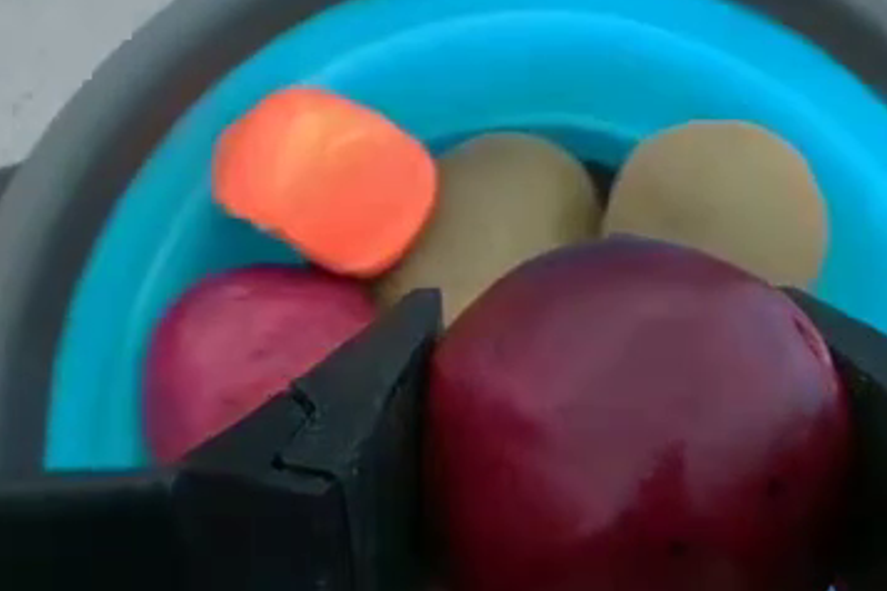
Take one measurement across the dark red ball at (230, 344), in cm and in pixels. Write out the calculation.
Physical size: about 3.9 cm
Edges: (143, 402), (336, 276)
Size in pixels = sqrt((336 - 143)^2 + (402 - 276)^2) = 230 px
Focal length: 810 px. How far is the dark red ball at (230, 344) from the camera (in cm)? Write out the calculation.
Depth = focal length * physical size / size in pixels = 810 * 3.9 / 230 = 13.7 cm
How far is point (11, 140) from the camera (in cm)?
126.0
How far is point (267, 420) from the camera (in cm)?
6.9
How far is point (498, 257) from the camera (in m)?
0.159
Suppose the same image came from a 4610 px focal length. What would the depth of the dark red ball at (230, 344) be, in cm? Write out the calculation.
Depth = focal length * physical size / size in pixels = 4610 * 3.9 / 230 = 78.2 cm
